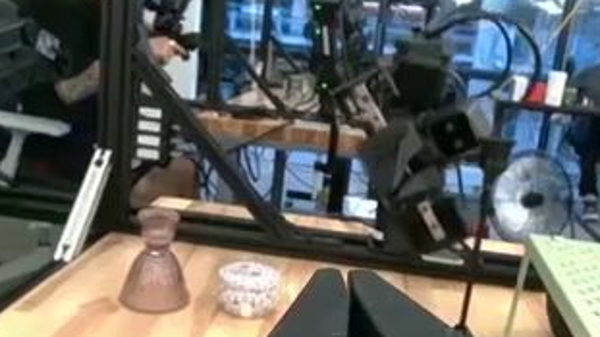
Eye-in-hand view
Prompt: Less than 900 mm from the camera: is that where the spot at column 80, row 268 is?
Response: yes

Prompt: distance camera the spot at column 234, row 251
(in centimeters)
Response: 77.4 cm

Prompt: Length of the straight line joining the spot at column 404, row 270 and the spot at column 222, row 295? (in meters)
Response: 0.257 m

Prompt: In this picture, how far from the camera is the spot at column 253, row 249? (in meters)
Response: 0.776 m

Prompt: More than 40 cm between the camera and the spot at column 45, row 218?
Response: yes

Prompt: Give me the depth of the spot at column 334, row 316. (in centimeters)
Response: 8.4 cm

